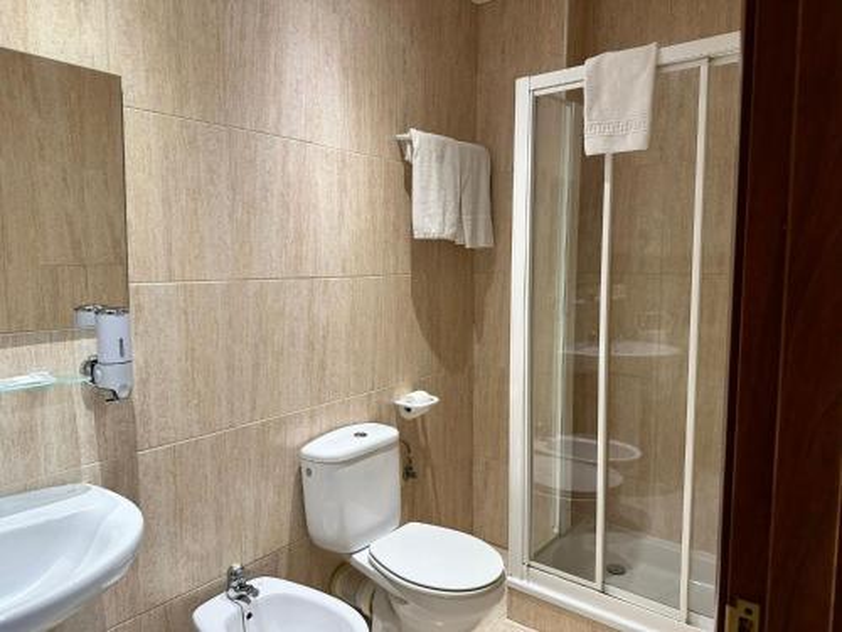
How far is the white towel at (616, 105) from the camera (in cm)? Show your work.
Opposite edges: (620, 49), (620, 152)
Real size ≈ 34.9 cm
Size in pixels = 152 - 49 = 103 px
Focal length ≈ 600 px
Distance from the camera = focal length * real size / size in pixels = 600 * 34.9 / 103 = 203.3 cm
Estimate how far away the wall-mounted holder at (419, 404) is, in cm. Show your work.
Opposite edges: (399, 414), (437, 396)
Real size ≈ 16.2 cm
Size in pixels = sqrt((437 - 399)^2 + (414 - 396)^2) = 42 px
Distance from the camera = focal length * real size / size in pixels = 600 * 16.2 / 42 = 231.4 cm
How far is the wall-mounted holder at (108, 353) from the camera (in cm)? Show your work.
Opposite edges: (101, 305), (110, 401)
Real size ≈ 22.2 cm
Size in pixels = sqrt((110 - 101)^2 + (401 - 305)^2) = 96 px
Distance from the camera = focal length * real size / size in pixels = 600 * 22.2 / 96 = 138.8 cm
